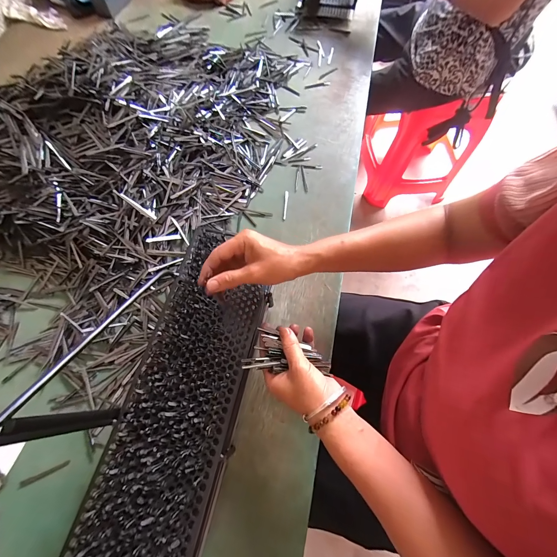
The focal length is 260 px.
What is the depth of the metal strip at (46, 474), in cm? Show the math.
Edge pixels: (18, 486), (70, 462)
True size: about 8.0 cm
Size in the image = sqrt((70 - 18)^2 + (486 - 462)^2) = 57 px
Distance = focal length * true size / size in the image = 260 * 8.0 / 57 = 36.5 cm
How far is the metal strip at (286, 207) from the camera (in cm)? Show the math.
Edge pixels: (286, 190), (284, 221)
True size: about 6.3 cm
Size in the image = sqrt((286 - 284)^2 + (221 - 190)^2) = 31 px
Distance = focal length * true size / size in the image = 260 * 6.3 / 31 = 52.8 cm
